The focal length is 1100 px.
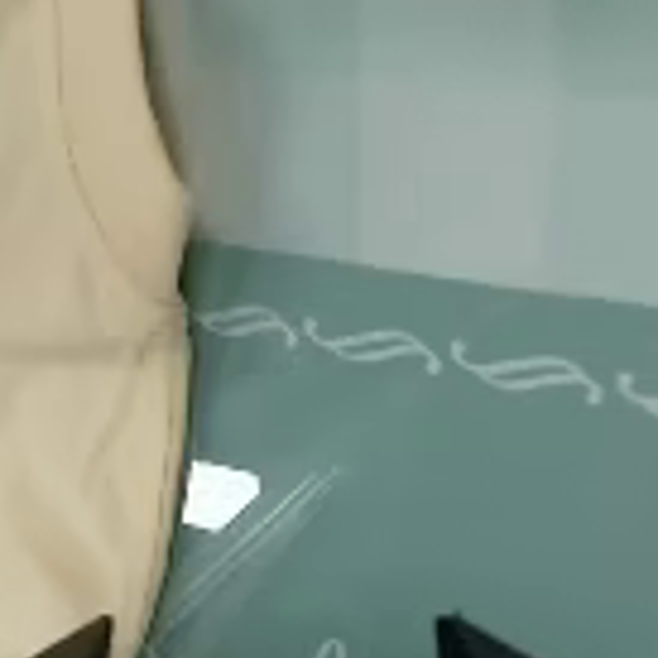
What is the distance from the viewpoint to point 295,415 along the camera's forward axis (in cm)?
27.1

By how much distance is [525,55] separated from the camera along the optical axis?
0.21m

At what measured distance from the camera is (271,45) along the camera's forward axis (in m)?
0.23

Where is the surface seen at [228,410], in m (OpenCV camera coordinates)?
(-0.026, 0.021, 0.281)

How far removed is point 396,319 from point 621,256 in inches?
2.03

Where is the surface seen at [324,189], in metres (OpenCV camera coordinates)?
(-0.001, -0.030, 0.243)

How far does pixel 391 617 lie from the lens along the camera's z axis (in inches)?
11.11

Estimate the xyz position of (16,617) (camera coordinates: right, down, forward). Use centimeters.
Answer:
(-10.5, 9.6, 35.7)

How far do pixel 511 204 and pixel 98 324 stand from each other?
11.7 cm

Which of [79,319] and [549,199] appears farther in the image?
[79,319]

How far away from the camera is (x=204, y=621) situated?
0.32m

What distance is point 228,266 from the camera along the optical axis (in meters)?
0.26

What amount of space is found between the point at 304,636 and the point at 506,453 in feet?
0.29

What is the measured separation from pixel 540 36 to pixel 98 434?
0.533 feet

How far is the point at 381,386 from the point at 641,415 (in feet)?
0.19

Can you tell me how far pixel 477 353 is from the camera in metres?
0.24

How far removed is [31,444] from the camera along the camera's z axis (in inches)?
12.61

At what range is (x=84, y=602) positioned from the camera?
337 millimetres

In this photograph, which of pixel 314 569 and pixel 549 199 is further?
pixel 314 569

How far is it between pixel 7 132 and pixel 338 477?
119mm
